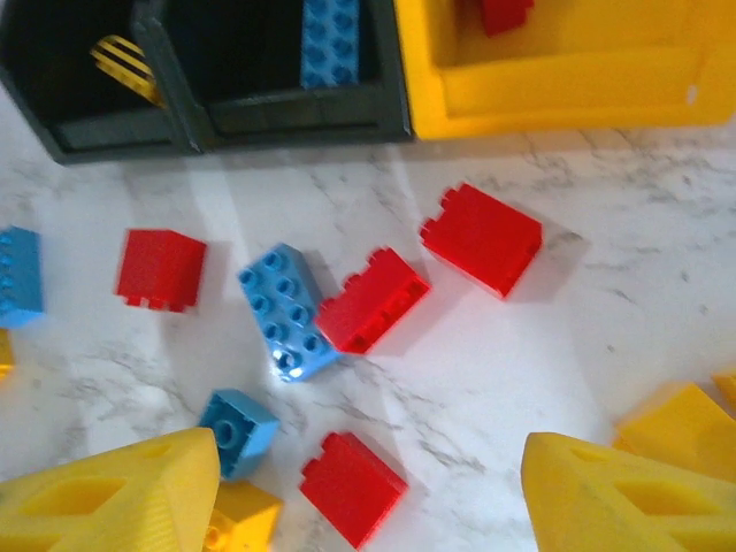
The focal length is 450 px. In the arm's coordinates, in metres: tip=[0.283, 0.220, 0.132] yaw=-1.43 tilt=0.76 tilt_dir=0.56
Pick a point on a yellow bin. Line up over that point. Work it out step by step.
Yellow bin: at (589, 62)
Spot straight below the gripper: (466, 423)
Offset right in the picture ≈ 0.060 m
Offset up in the picture ≈ 0.133 m
Picture right, in the arm's axes = (cos(yaw), sin(yaw)) = (cos(-1.43), sin(-1.43)) = (0.140, -0.990)
Picture up, in the arm's axes = (-sin(yaw), cos(yaw)) = (0.990, 0.140)
Move = offset right * picture right + offset up * picture up = 0.060 * (0.140, -0.990) + 0.133 * (0.990, 0.140) = (0.140, -0.041) m
Goal = tip + move = (0.283, 0.220) + (0.140, -0.041) = (0.423, 0.179) m
Distance to move = sqrt(0.140^2 + (-0.041)^2) = 0.146 m
Lined up before moving (within 0.02 m)? 0.146 >= 0.02, so no
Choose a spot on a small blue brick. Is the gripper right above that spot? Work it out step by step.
Small blue brick: at (244, 426)
Spot straight below the gripper: (466, 423)
Offset right in the picture ≈ -0.103 m
Offset up in the picture ≈ -0.003 m
Picture right, in the arm's axes = (cos(yaw), sin(yaw)) = (cos(-1.43), sin(-1.43)) = (0.140, -0.990)
Picture up, in the arm's axes = (-sin(yaw), cos(yaw)) = (0.990, 0.140)
Move = offset right * picture right + offset up * picture up = -0.103 * (0.140, -0.990) + (-0.003) * (0.990, 0.140) = (-0.017, 0.102) m
Goal = tip + move = (0.283, 0.220) + (-0.017, 0.102) = (0.266, 0.322) m
Distance to move = sqrt((-0.017)^2 + 0.102^2) = 0.103 m
Lined up (within 0.02 m)? 0.103 >= 0.02, so no
